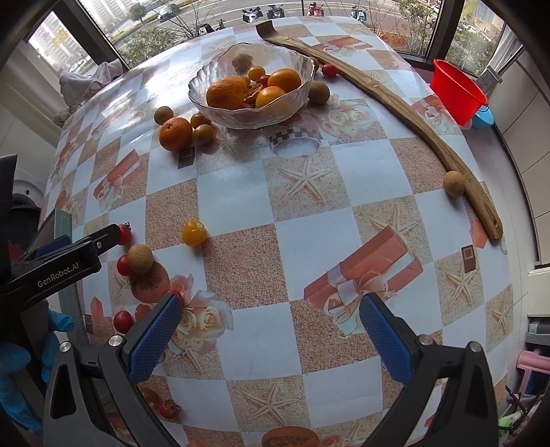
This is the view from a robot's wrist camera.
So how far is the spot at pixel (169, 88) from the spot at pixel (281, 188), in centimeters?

About 26.3 cm, straight-line.

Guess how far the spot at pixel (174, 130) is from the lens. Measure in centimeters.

Roughly 18.0 cm from the viewpoint.

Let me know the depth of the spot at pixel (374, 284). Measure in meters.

Looks like 0.150 m.

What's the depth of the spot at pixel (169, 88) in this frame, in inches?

Depth: 9.7 in.

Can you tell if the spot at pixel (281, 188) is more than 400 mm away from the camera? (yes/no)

No.

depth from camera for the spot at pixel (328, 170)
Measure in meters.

Around 0.176 m.

